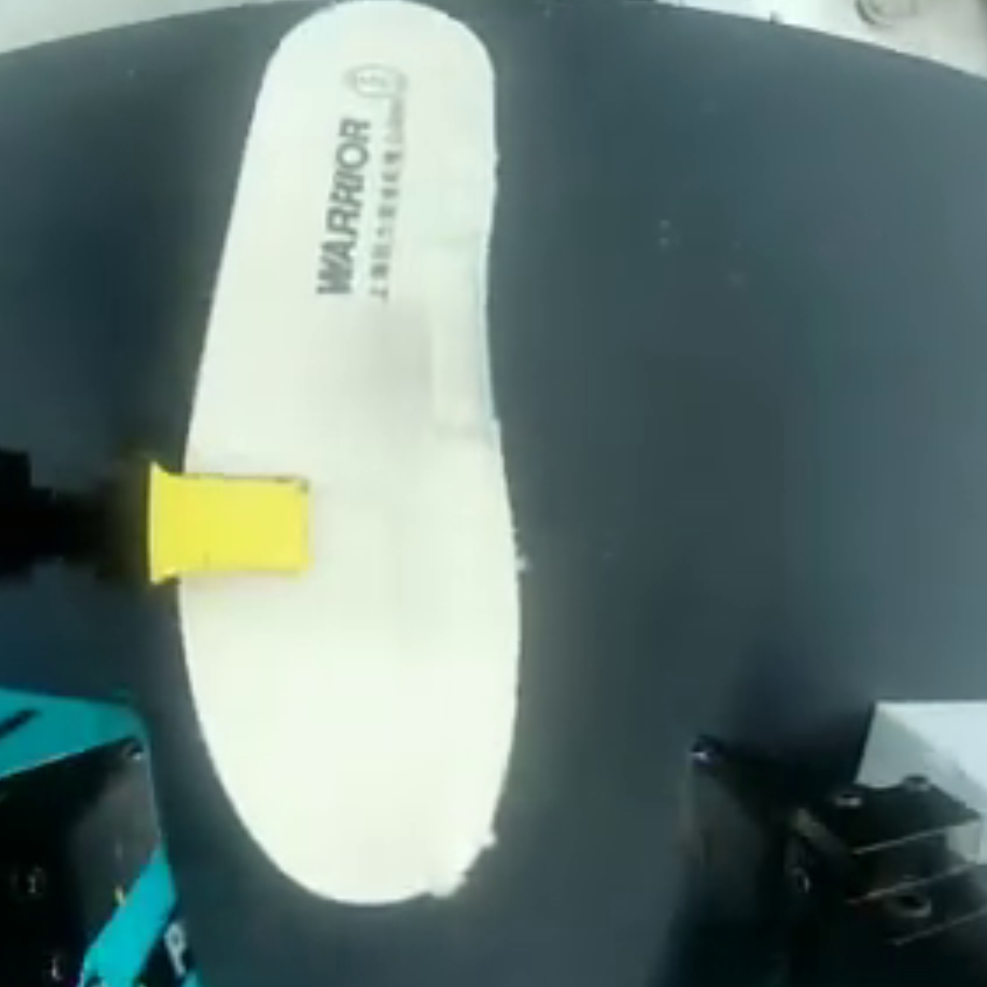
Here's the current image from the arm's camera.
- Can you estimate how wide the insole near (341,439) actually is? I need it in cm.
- approx. 7.7 cm
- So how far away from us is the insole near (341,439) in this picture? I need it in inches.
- approx. 7.0 in
